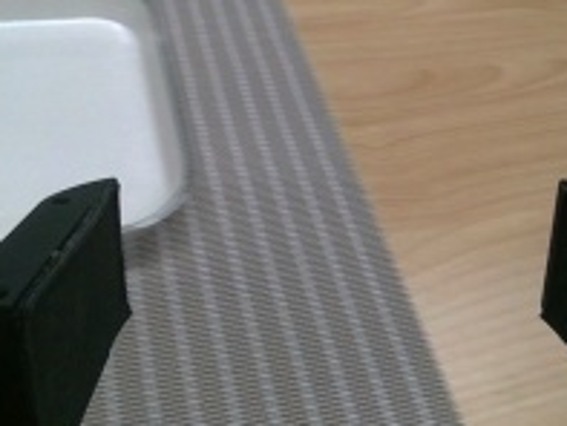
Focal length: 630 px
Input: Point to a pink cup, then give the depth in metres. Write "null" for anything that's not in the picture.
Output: null
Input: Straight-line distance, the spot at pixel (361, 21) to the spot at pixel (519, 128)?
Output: Approx. 0.105 m
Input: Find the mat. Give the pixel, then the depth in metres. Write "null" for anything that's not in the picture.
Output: (277, 272), 0.241 m
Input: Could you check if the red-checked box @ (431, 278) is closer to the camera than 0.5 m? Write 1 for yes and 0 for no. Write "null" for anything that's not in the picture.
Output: null
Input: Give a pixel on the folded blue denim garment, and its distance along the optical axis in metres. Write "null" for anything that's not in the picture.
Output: null
